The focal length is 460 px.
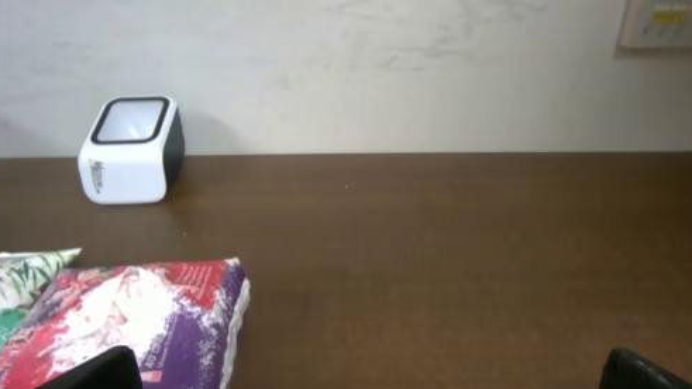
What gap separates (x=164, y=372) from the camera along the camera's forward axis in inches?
9.44

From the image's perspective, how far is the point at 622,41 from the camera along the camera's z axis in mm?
558

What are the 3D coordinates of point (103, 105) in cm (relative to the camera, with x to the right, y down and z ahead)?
(-31.8, -11.8, 61.5)

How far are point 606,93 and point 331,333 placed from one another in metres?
0.498

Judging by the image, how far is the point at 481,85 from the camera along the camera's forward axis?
0.591 metres

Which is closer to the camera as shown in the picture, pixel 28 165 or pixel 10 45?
pixel 10 45

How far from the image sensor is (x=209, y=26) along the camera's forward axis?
0.566 metres

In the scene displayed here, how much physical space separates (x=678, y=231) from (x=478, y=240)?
0.209 m

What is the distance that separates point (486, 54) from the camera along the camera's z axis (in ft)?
1.880

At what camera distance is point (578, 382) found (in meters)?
0.291

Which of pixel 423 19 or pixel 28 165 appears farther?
pixel 28 165

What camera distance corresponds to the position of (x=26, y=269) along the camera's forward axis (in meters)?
0.358

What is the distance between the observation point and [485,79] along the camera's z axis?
58.8 cm

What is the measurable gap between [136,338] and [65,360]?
35 millimetres

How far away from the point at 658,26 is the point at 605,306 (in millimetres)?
393

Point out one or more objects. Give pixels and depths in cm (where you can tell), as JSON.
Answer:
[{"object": "scanner", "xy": [130, 151], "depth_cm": 50.0}, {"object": "packet", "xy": [114, 336]}]

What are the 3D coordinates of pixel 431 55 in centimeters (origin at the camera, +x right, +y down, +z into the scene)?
(10.9, -17.4, 57.6)

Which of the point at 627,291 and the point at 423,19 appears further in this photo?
the point at 423,19
